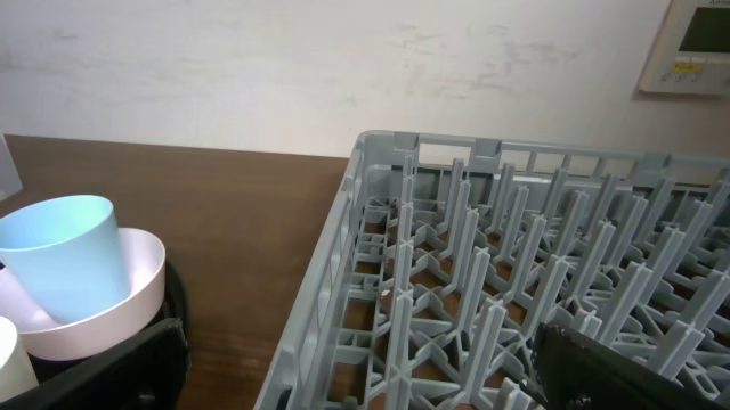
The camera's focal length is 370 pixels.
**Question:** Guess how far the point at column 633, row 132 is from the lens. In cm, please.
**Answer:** Approximately 57.9 cm

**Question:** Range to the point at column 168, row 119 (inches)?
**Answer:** Approximately 25.0 in

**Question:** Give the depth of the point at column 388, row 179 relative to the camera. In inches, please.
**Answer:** Approximately 18.9 in

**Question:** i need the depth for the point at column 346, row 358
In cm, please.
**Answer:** Approximately 27.8 cm

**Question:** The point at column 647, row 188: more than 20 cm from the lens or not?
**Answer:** Yes

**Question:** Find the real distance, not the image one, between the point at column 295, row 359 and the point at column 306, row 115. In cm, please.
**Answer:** Approximately 49.1 cm

